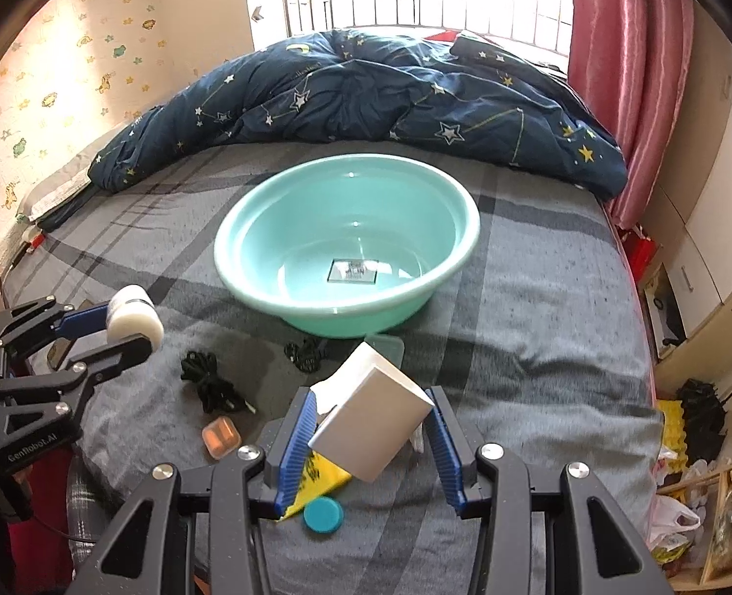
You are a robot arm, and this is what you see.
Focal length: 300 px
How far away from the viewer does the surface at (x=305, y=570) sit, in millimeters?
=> Around 157 mm
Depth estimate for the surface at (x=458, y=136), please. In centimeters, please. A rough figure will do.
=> Around 50 cm
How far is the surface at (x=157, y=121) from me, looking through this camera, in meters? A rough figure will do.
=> Around 0.61 m
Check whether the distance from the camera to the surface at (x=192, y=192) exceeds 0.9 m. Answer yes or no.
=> No
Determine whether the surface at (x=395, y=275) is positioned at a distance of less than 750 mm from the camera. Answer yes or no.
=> Yes
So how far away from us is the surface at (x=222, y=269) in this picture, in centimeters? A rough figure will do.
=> Around 25 cm
